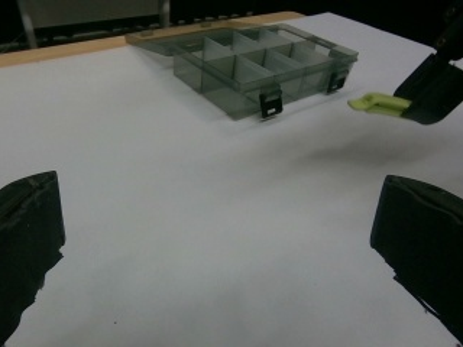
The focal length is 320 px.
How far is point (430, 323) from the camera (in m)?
0.182
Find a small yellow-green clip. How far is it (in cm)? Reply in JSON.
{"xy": [376, 103], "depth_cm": 21.7}
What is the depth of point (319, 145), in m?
0.308
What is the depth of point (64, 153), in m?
0.276
